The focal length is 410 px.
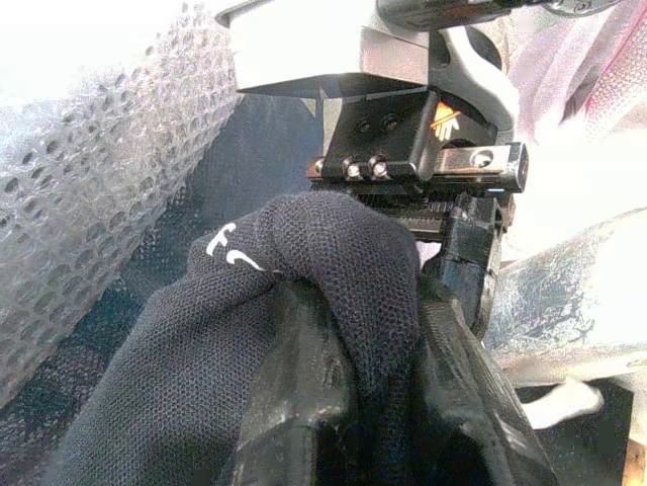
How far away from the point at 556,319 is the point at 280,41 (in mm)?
237

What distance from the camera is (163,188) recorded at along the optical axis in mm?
178

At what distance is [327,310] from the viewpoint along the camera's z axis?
0.07 metres

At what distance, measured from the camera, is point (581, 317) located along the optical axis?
0.780 ft

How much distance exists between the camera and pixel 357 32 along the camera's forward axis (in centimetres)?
7.3

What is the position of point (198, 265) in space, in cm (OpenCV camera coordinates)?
(-3.2, 0.6, 10.2)

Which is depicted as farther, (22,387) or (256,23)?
(22,387)

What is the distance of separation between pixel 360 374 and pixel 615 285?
232 millimetres

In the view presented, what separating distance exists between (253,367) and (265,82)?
2.34 inches

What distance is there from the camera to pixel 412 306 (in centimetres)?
6.8

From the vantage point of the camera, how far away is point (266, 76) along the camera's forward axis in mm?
84

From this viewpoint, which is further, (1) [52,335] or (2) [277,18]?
(1) [52,335]

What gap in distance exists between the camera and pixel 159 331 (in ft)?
0.31

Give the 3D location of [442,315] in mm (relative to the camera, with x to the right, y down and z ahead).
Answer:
(20, 13, 71)

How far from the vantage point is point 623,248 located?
0.24 metres

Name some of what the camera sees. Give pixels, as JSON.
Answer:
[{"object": "black mesh cloth", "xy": [349, 248]}]

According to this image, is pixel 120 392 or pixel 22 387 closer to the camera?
pixel 120 392

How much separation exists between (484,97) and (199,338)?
0.10 metres
